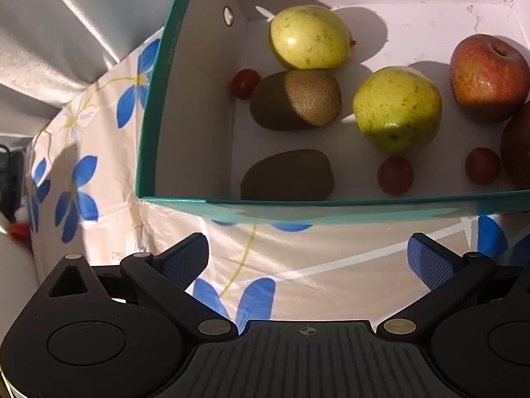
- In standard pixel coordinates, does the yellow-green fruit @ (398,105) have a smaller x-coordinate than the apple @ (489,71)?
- yes
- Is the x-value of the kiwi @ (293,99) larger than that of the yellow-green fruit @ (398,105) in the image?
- no
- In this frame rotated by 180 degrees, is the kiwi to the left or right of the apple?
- right
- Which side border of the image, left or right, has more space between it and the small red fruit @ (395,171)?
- left
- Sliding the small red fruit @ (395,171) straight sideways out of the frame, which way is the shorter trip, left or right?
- right
